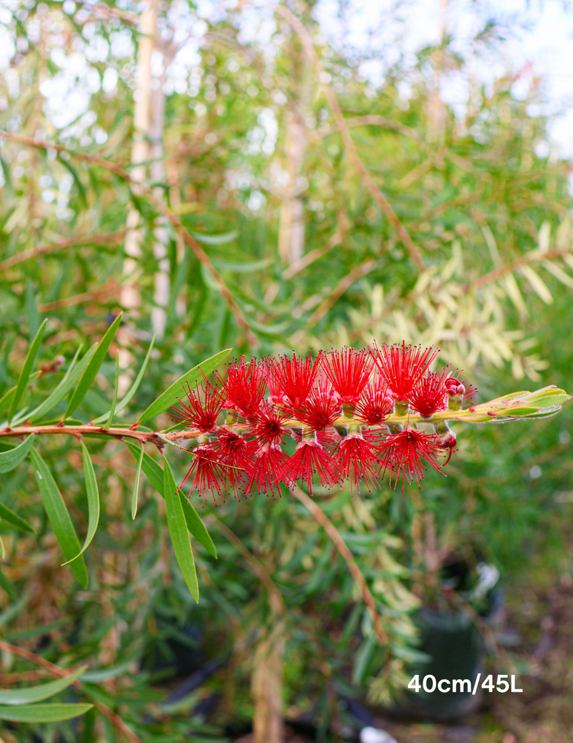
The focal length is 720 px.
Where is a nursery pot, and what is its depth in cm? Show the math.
Location: (451, 650)
Edges: (426, 719), (481, 563)
Size in pixels = √((481 - 426)² + (719 - 563)²) = 165 px
Real size ≈ 46.5 cm
Distance from the camera = focal length × real size / size in pixels = 720 × 46.5 / 165 = 202.9 cm
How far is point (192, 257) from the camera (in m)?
0.838
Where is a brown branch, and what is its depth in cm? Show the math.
Location: (350, 141)
Edges: (283, 5), (421, 271)
Size in pixels = √((421 - 283)² + (271 - 5)²) = 300 px
Real size ≈ 42.8 cm
Distance from the camera = focal length × real size / size in pixels = 720 × 42.8 / 300 = 102.7 cm
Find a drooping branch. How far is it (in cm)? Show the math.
Location: (347, 559)
Edges: (295, 486), (386, 642)
Size in pixels = √((386 - 295)² + (642 - 486)²) = 181 px
Real size ≈ 23.6 cm
Distance from the camera = focal length × real size / size in pixels = 720 × 23.6 / 181 = 93.9 cm
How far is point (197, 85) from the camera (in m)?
1.461
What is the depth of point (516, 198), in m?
1.085
